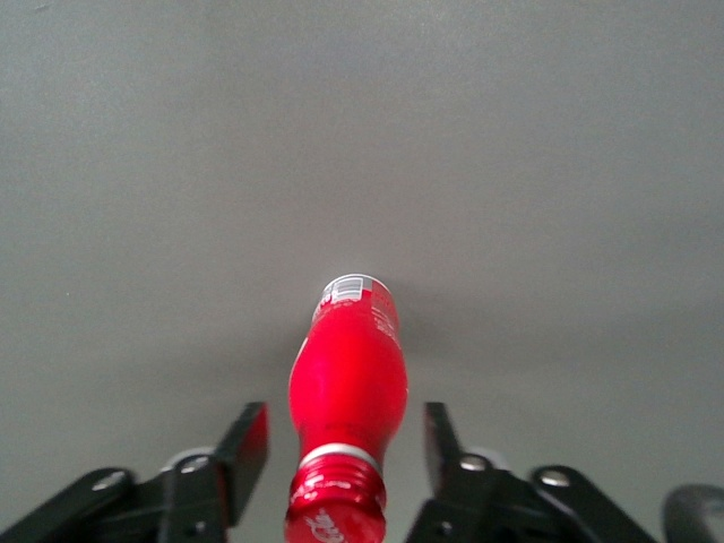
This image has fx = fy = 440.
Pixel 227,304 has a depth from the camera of 29.3 centimeters.
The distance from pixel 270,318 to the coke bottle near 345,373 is 14.9 centimeters.
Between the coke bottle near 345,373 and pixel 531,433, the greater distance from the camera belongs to pixel 531,433.
